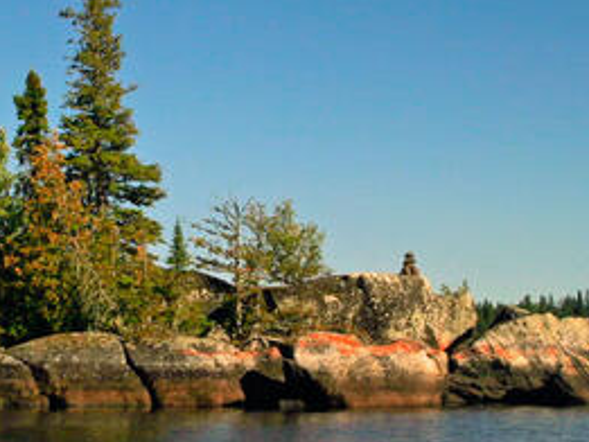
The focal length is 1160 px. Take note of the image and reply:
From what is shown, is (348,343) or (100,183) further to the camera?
(100,183)

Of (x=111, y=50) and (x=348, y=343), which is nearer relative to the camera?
(x=348, y=343)

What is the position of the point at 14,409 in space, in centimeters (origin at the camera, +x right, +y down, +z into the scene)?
(-1305, 888, 5320)

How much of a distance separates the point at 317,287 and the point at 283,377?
30.4ft

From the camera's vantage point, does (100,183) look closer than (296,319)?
No

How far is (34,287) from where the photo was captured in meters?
60.7

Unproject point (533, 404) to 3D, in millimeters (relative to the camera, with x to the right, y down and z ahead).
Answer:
(11709, 9160, 60615)

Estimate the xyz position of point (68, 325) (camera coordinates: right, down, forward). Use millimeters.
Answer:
(-11901, 5593, 60528)

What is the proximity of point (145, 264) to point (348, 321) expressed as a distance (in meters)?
11.4

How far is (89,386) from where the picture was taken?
53721mm

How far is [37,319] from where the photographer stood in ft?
201

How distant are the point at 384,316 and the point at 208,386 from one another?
1171 cm

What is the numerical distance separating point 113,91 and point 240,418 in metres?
31.7

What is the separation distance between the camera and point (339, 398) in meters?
55.3

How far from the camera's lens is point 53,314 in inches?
2375

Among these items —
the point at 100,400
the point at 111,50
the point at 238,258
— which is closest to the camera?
the point at 100,400

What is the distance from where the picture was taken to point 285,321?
62700 mm

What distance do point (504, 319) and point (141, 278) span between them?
19.4 metres

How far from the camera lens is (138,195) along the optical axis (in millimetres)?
73598

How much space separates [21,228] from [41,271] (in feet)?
28.6

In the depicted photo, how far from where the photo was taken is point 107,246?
2493 inches

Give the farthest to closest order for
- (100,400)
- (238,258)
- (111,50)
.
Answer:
1. (111,50)
2. (238,258)
3. (100,400)

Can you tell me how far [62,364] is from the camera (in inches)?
2120
